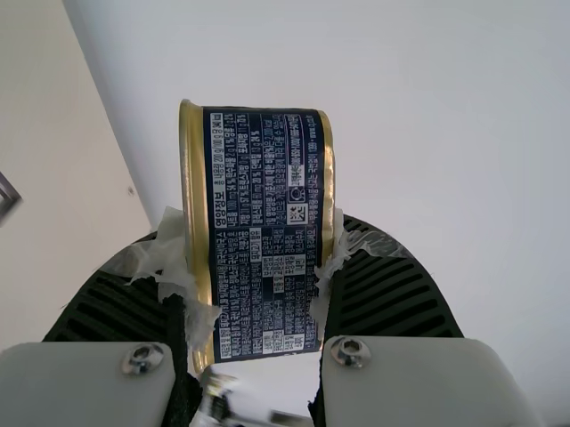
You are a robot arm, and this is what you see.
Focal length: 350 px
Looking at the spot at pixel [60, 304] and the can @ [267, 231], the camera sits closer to the can @ [267, 231].
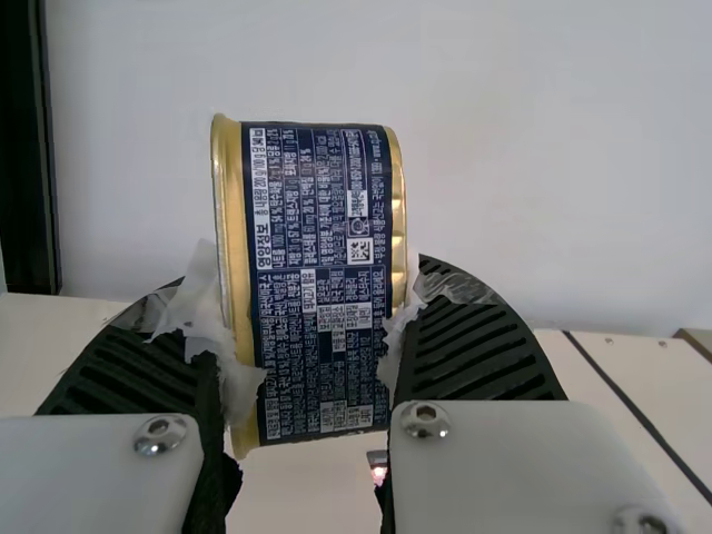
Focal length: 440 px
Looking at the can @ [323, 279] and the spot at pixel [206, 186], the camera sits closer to the can @ [323, 279].
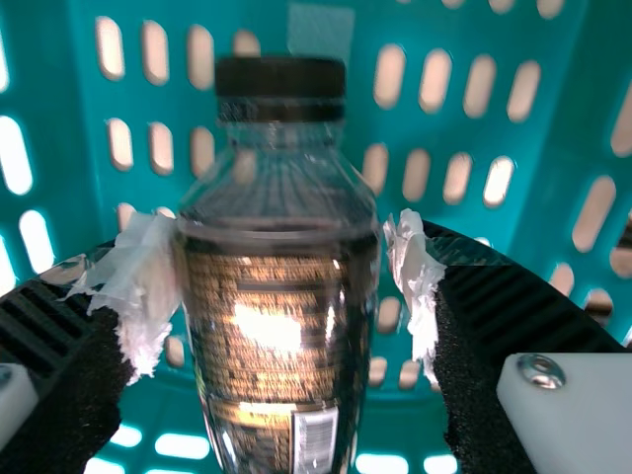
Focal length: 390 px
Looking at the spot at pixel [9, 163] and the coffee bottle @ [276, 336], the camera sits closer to the coffee bottle @ [276, 336].
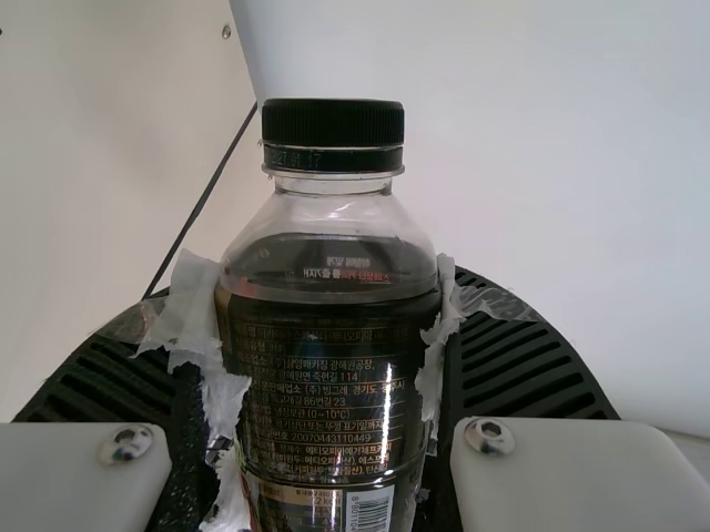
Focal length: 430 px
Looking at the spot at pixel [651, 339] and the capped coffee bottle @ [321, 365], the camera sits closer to the capped coffee bottle @ [321, 365].
